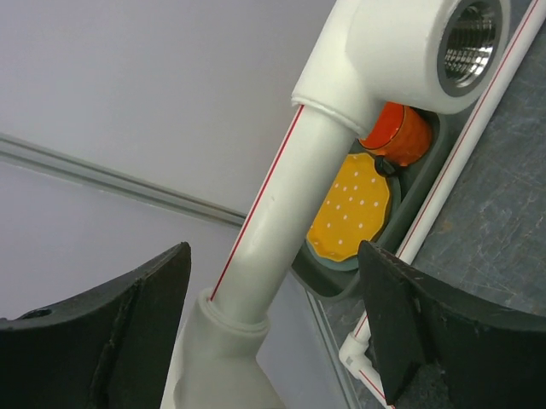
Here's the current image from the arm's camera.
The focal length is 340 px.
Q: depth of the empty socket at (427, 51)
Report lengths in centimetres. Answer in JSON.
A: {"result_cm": 9.3}
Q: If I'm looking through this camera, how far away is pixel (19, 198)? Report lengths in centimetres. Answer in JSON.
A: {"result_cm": 48.6}
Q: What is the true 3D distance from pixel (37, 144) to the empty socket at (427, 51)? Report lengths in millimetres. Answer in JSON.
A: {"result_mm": 619}
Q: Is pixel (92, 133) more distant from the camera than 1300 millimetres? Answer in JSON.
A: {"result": false}
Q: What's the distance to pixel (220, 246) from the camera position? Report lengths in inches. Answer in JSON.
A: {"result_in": 26.5}
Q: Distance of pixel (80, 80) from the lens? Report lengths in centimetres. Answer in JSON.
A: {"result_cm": 49.1}
